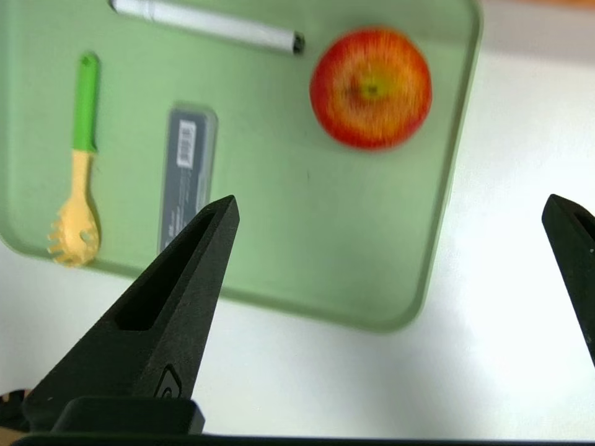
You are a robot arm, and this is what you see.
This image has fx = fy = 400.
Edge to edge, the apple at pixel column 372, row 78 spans 72 millimetres.
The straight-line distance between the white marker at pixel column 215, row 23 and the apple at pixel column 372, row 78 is 142 millimetres.
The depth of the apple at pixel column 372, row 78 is 236 millimetres.
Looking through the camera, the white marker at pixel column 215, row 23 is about 295 millimetres away.
